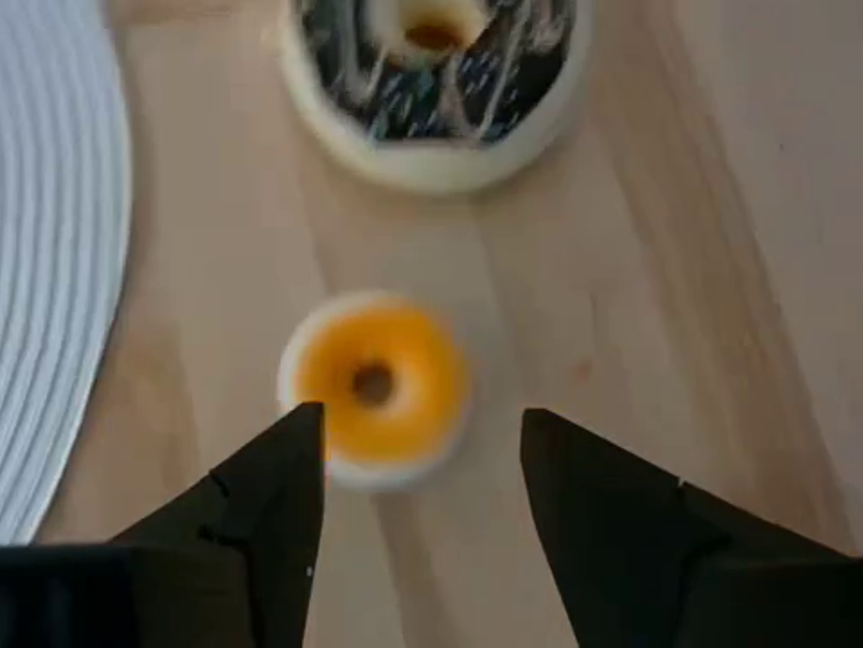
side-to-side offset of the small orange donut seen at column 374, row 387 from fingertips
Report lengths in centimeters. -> 1.1 cm to the left
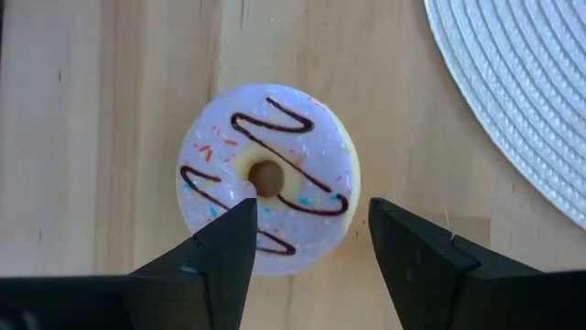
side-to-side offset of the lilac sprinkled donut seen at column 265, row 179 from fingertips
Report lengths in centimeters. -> 2.2 cm to the left
